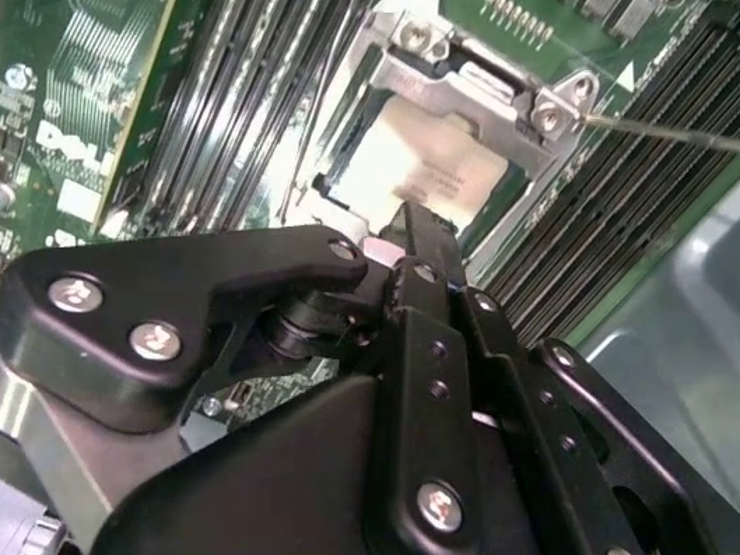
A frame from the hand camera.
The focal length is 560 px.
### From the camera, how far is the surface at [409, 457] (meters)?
roughly 0.067 meters

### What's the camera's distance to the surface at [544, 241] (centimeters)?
roughly 19.1 centimeters

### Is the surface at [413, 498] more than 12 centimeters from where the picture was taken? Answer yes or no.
no

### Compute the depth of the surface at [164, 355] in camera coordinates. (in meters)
roughly 0.068 meters

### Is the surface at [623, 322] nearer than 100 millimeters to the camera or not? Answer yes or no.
no

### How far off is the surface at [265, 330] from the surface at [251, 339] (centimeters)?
roughly 0.3 centimeters

